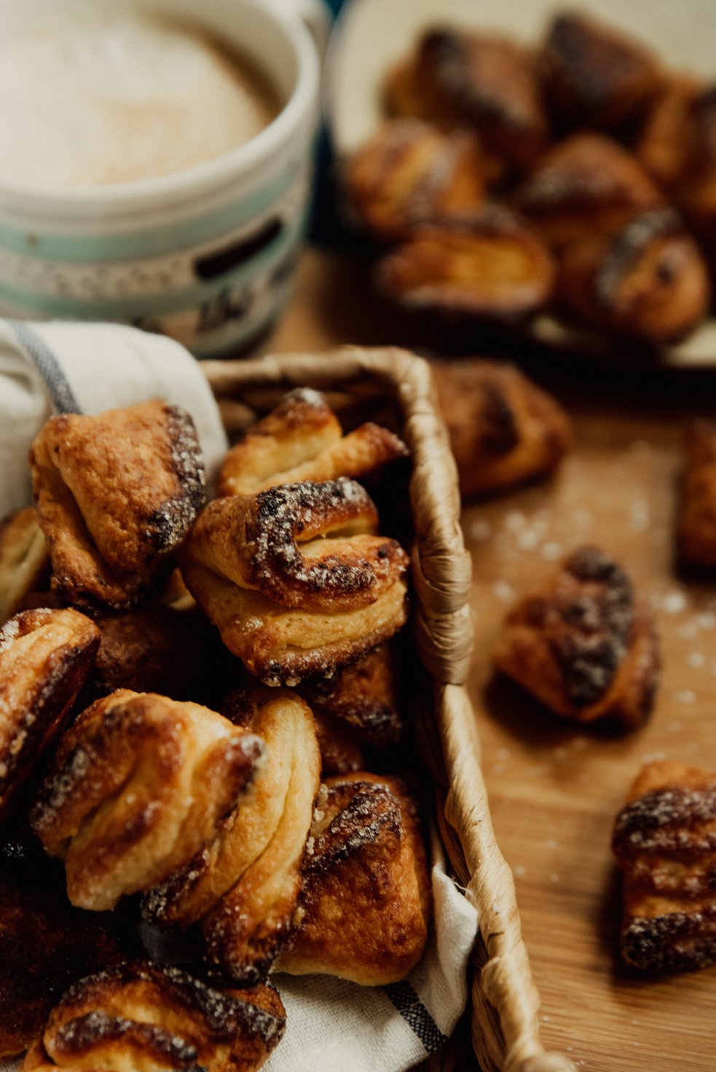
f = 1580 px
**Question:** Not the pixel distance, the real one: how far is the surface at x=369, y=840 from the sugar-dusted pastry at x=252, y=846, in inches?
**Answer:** approx. 1.0 in

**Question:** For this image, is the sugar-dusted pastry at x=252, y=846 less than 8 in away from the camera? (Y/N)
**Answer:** N

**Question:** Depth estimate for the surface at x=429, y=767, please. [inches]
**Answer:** approx. 12.7 in

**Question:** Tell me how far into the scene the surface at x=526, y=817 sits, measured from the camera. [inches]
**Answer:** approx. 14.2 in

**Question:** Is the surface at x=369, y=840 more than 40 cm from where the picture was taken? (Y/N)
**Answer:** N

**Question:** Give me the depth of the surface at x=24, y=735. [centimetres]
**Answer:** approx. 27.4 cm

